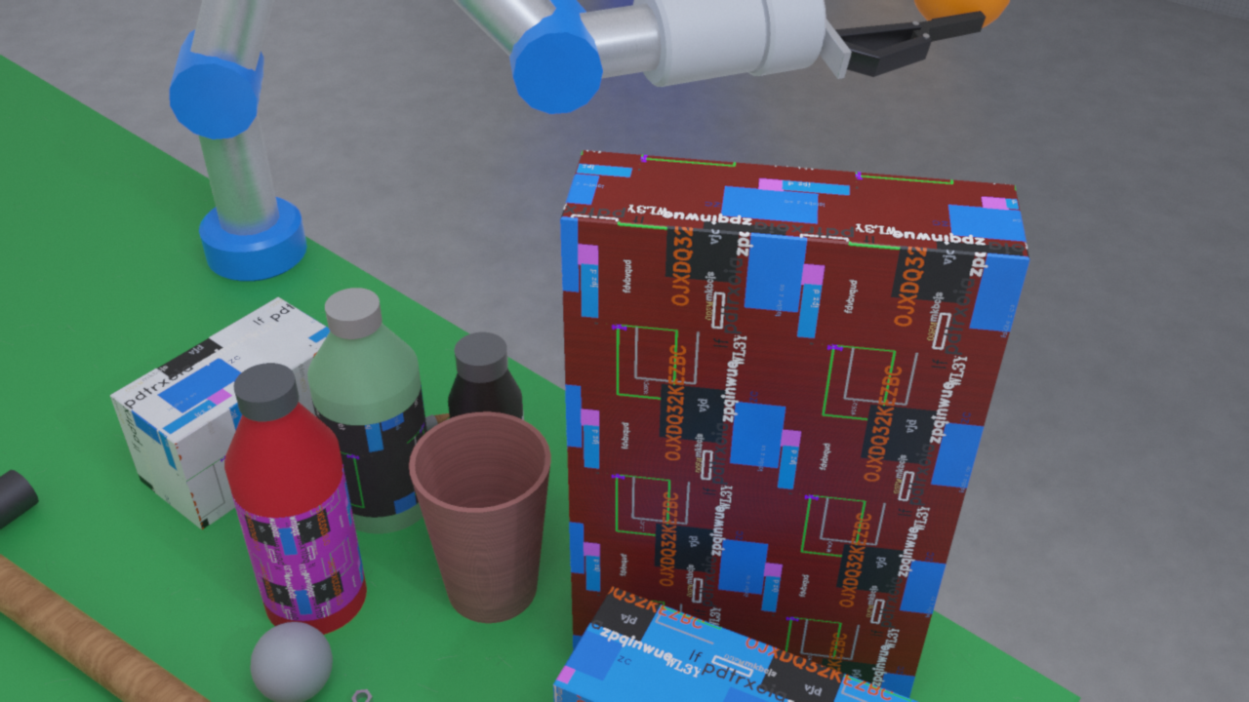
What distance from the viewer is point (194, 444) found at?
71.9cm

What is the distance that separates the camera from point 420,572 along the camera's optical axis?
0.732m

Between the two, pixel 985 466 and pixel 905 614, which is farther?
pixel 985 466

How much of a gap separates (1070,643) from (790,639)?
1.071 m

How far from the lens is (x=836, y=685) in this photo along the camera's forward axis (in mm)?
562

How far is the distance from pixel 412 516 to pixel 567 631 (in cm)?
12.8

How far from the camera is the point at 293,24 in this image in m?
2.924

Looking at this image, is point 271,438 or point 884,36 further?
point 884,36

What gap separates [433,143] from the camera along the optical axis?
2505 millimetres

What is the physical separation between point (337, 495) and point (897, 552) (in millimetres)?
292

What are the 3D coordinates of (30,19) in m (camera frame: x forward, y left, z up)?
(2.935, 1.431, 0.801)

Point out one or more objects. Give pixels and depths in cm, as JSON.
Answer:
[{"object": "ball", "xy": [291, 662], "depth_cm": 63.6}, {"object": "box", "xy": [780, 393], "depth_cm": 53.1}]

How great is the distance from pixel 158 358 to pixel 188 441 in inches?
7.52

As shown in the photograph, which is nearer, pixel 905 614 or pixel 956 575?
pixel 905 614

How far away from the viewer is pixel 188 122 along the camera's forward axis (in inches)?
33.94

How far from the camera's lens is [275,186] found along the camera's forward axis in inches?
93.53

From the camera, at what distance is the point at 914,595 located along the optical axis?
60.4 cm

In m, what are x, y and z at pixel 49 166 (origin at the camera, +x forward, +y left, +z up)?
(1.079, 0.510, 0.164)
